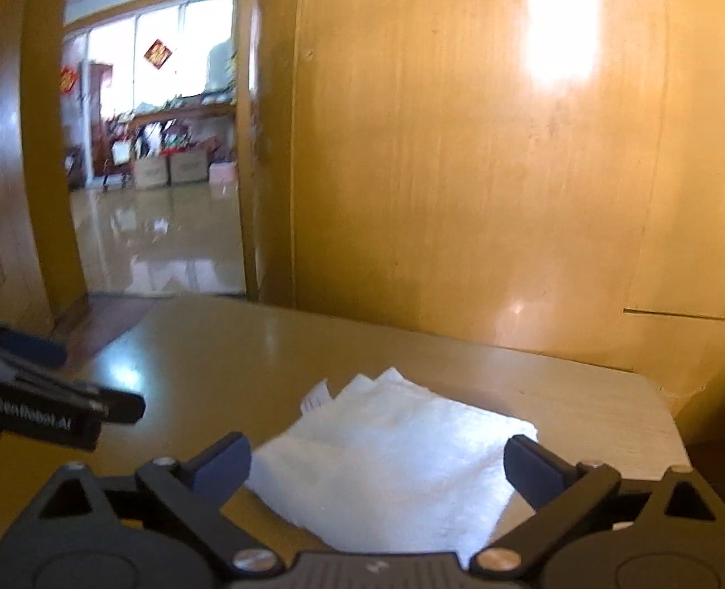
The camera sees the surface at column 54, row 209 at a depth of 113.5 centimetres.
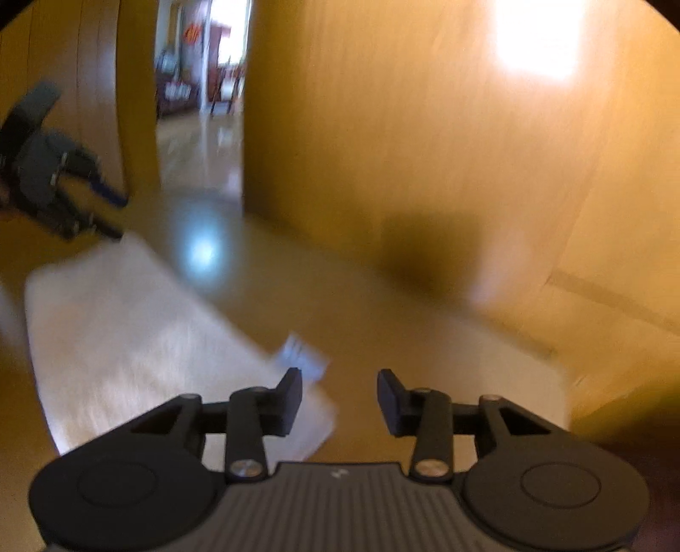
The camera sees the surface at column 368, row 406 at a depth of 24.0 centimetres.
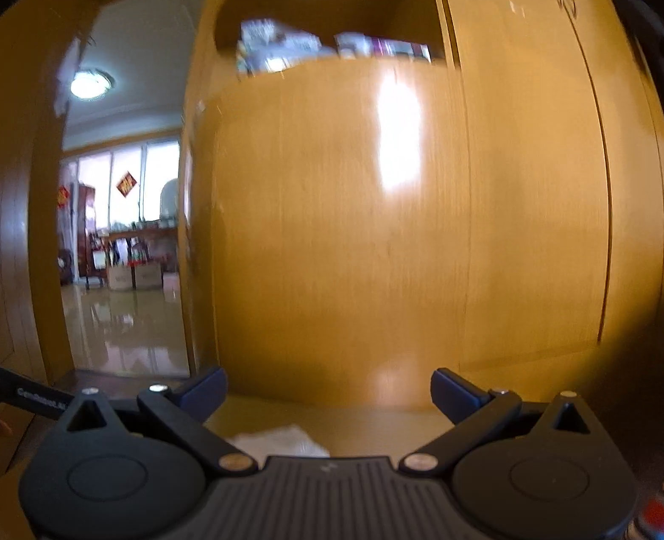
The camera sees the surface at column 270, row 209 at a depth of 45.9 centimetres.
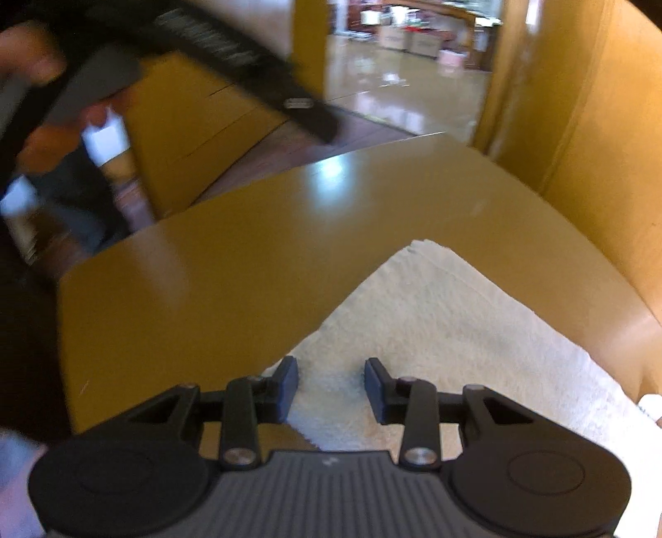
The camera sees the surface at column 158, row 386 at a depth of 19.4 centimetres.
